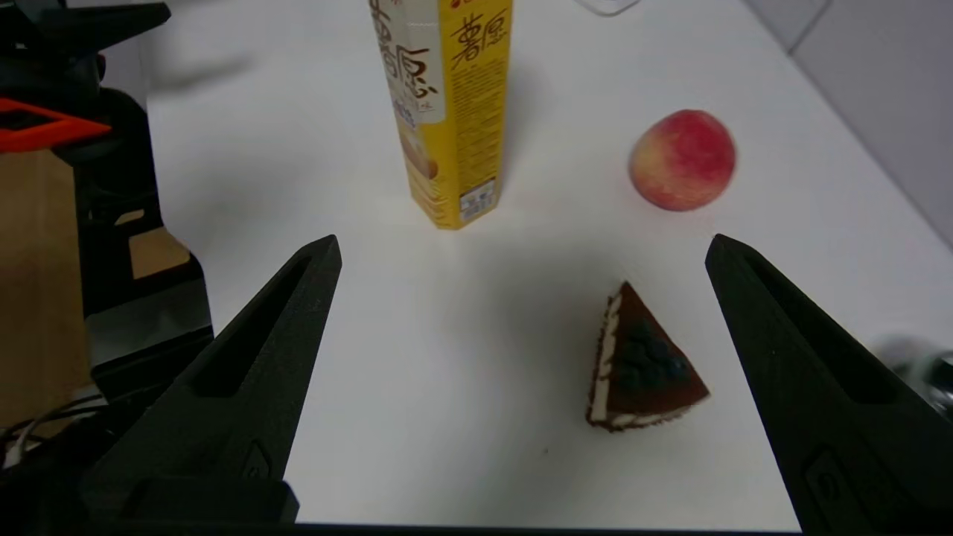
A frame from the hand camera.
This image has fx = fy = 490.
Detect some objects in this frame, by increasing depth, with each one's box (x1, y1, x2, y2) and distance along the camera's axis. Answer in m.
yellow carton: [369, 0, 512, 229]; 0.240 m
chocolate cake slice: [587, 282, 709, 431]; 0.312 m
red peach: [629, 109, 736, 211]; 0.375 m

